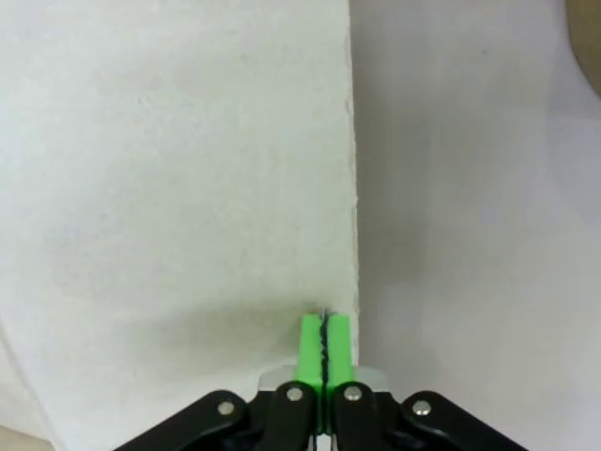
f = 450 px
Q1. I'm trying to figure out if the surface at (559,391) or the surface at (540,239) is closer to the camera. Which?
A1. The surface at (540,239).

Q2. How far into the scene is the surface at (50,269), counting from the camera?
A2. About 0.119 meters.

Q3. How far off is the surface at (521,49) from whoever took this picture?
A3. About 0.159 meters.

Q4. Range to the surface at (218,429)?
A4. About 0.091 meters.

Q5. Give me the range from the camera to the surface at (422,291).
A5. About 0.210 meters.

